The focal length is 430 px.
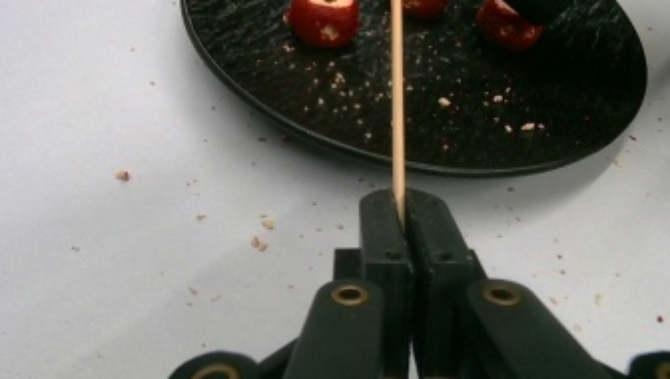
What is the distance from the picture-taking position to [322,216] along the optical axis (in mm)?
151

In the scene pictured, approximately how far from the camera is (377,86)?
6.97 inches

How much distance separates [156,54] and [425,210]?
0.497ft

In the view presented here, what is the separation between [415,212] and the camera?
0.303 feet

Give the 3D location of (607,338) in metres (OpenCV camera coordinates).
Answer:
(0.088, 0.048, 0.134)

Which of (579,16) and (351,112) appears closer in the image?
(351,112)

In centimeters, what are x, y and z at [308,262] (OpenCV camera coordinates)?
(-0.9, 2.4, 14.0)

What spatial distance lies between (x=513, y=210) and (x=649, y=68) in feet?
0.46

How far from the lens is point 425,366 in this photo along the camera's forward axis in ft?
0.25

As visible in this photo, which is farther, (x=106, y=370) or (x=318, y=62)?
(x=318, y=62)

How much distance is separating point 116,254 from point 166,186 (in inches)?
1.11

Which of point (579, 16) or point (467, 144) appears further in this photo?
point (579, 16)

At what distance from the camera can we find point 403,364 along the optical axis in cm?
7.9

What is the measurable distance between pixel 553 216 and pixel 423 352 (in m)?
0.11

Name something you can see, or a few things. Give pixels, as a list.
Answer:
- wooden skewer [395,82]

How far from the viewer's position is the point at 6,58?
18.2 centimetres

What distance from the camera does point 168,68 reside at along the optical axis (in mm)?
187

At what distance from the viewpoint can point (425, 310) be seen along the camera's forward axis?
75 mm
